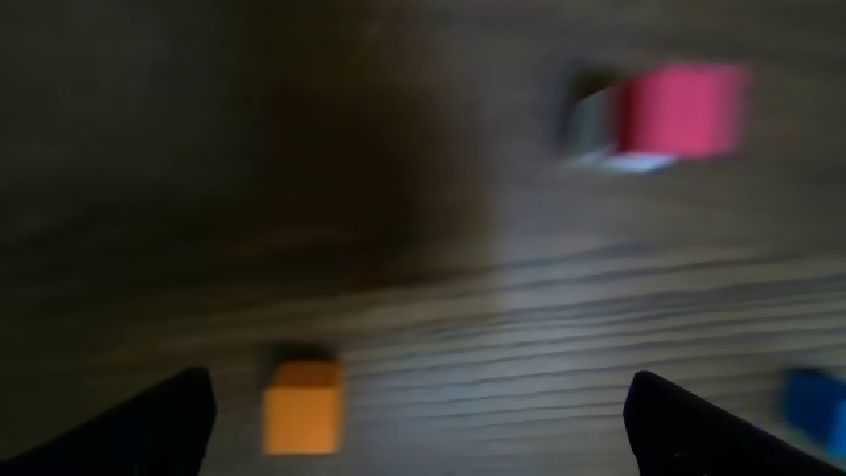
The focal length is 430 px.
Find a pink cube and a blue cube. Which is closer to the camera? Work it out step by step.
Pink cube: pixel (680, 110), depth ≈ 13.1 cm
Blue cube: pixel (813, 402), depth ≈ 19.0 cm
Comparison: 13.1 < 19.0
Closer: pink cube
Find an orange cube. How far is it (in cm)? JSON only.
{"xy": [303, 402], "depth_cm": 15.9}
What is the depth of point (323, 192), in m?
0.18
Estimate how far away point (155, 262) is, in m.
0.17
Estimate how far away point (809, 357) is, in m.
0.20
